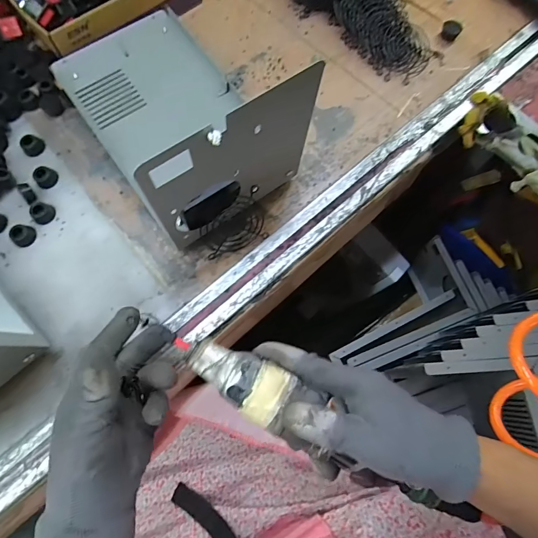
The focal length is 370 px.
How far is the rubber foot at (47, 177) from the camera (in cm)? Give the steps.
Endpoints: (32, 177), (58, 177)
Actual size: about 2.9 cm
Size in pixels = 58 - 32 = 26 px
Depth = focal length * actual size / size in pixels = 370 * 2.9 / 26 = 41.3 cm
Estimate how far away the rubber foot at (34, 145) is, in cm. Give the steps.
Endpoints: (19, 145), (45, 145)
Actual size: about 3.0 cm
Size in pixels = 45 - 19 = 26 px
Depth = focal length * actual size / size in pixels = 370 * 3.0 / 26 = 42.7 cm
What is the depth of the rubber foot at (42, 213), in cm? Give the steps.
Endpoints: (29, 213), (56, 213)
Actual size: about 2.8 cm
Size in pixels = 56 - 29 = 27 px
Depth = focal length * actual size / size in pixels = 370 * 2.8 / 27 = 38.4 cm
